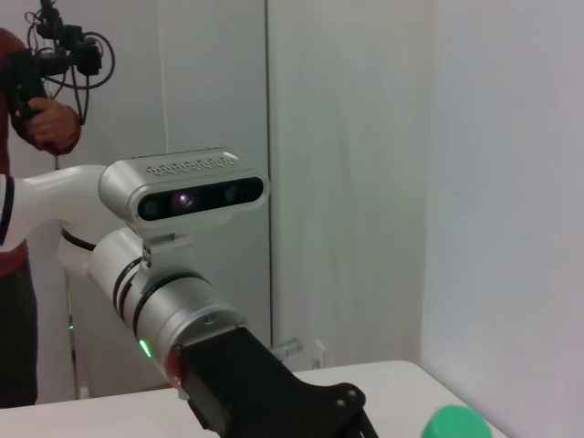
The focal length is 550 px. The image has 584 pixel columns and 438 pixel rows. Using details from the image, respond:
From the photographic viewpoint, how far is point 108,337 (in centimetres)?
227.5

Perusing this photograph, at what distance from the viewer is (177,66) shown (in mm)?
2110

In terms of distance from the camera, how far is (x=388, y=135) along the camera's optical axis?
4.313 feet

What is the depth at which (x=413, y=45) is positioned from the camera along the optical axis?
3.951ft

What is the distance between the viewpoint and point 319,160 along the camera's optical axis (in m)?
1.735

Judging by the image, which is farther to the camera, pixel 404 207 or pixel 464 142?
pixel 404 207

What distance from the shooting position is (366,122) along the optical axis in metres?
1.422

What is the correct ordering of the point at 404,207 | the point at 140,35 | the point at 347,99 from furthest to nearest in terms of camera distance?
the point at 140,35 → the point at 347,99 → the point at 404,207

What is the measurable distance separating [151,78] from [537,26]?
1.730m

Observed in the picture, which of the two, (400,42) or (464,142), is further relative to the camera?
(400,42)

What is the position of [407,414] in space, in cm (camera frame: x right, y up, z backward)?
(14.1, -25.1, -72.0)

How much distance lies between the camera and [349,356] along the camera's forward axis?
5.224ft

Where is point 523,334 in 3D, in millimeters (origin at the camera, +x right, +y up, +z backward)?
(264, -133, -654)

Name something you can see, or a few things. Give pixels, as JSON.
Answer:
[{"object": "person", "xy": [37, 119]}, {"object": "green cap", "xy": [456, 423]}]

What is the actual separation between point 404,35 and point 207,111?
1.103 meters

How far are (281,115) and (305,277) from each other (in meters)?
0.621

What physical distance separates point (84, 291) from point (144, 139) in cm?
65.6

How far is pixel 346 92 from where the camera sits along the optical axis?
153.1 centimetres
